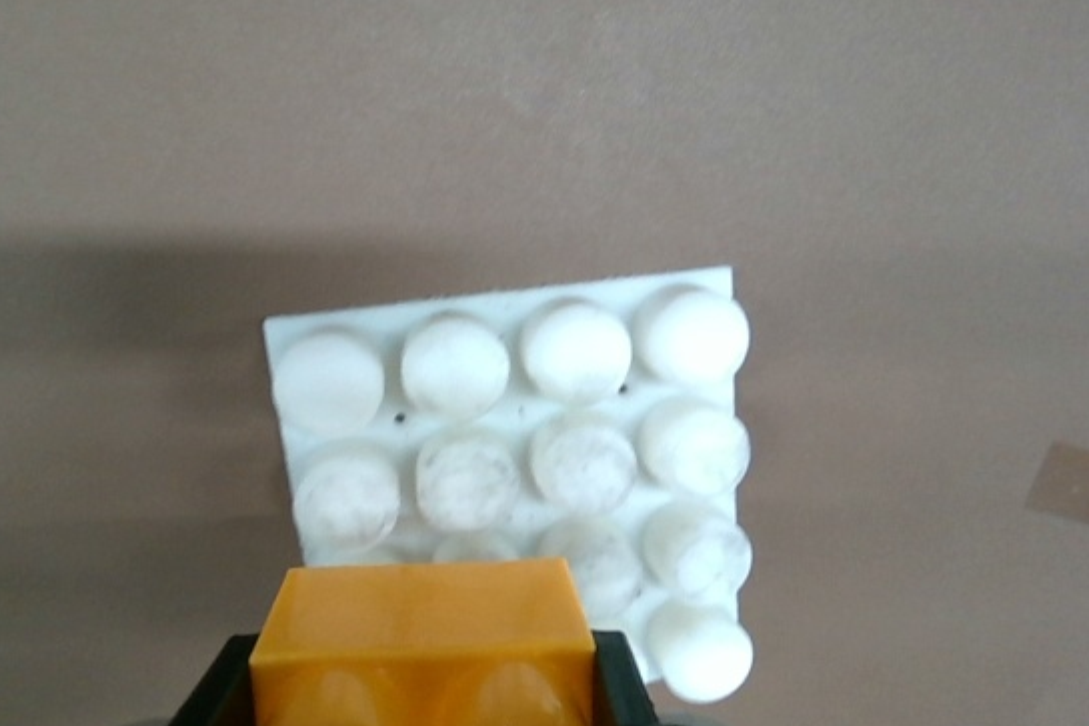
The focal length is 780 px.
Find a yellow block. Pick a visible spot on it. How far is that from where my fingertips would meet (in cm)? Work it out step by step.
Where the fingertips would meet: at (429, 665), depth ≈ 16.4 cm
Yellow block: at (407, 679), depth ≈ 13.5 cm
Ahead = object depth − fingertip depth = 13.5 − 16.4 = -2.9 cm
Right of the fingertips ≈ -0.2 cm
Down from the fingertips ≈ -0.9 cm
Total distance = √(ahead² + right² + down²) = √((-2.9)² + (-0.2)² + (-0.9)²) = 3.0 cm
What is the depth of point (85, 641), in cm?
22.4
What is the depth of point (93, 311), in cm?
20.3
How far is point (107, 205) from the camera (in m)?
0.197
